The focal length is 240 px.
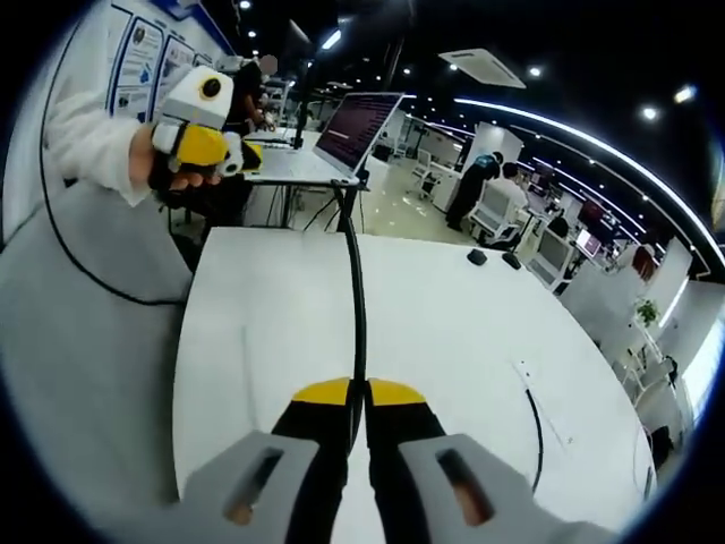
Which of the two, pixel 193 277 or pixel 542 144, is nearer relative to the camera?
pixel 193 277

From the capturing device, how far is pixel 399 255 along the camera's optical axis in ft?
2.047

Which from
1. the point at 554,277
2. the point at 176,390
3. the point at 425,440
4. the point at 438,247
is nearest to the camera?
the point at 425,440

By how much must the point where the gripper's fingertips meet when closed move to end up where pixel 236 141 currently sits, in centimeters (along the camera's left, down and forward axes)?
(9.2, -15.5, 0.6)

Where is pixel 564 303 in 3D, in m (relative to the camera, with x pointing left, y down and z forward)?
(-1.032, 0.148, 0.888)

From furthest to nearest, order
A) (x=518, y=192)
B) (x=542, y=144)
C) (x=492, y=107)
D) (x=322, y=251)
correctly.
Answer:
1. (x=542, y=144)
2. (x=492, y=107)
3. (x=518, y=192)
4. (x=322, y=251)

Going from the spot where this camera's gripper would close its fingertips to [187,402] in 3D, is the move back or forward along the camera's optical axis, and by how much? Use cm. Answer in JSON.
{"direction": "forward", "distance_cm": 6.8}

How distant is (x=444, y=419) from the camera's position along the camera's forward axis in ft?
0.910

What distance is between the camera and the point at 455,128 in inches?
191.99

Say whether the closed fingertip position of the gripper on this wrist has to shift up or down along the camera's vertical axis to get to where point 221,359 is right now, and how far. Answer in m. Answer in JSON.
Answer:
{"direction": "down", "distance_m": 0.051}

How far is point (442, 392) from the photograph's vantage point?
31.6 cm

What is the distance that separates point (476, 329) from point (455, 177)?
379.4cm

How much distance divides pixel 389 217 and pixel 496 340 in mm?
2766

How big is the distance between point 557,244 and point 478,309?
1.891m

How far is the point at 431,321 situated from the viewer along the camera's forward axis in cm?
44.5

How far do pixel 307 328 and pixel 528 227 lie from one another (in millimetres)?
3761

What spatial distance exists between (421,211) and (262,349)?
3.739m

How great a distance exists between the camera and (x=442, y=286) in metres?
0.561

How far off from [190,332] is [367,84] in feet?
18.188

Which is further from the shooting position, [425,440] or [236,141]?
[236,141]

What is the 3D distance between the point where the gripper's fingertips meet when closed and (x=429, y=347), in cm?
29.3

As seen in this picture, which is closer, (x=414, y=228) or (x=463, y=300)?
(x=463, y=300)

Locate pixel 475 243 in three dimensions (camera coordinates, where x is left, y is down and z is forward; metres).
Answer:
(-1.608, -0.443, 3.128)

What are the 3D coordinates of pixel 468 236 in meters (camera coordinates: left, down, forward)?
(-1.602, -0.572, 3.339)

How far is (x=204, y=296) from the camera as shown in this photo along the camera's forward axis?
33.0cm

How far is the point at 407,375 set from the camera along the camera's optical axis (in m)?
0.329

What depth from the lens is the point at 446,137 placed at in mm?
4824
